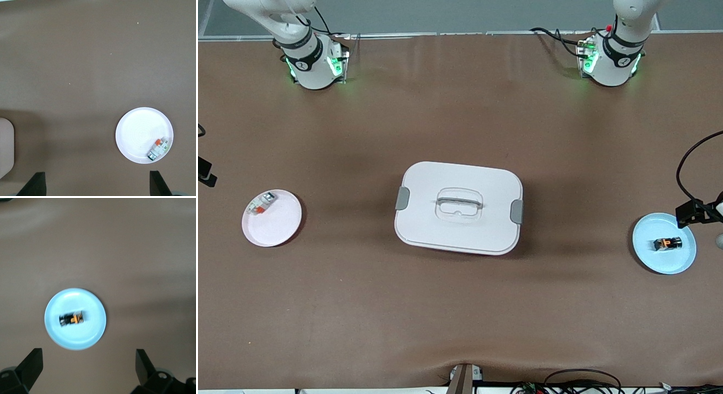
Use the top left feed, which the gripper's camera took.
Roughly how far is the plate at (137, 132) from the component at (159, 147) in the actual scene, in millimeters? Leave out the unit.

82

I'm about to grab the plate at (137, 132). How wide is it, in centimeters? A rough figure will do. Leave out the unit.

19

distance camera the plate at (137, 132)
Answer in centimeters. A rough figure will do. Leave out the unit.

58

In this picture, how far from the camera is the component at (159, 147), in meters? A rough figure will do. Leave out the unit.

0.55

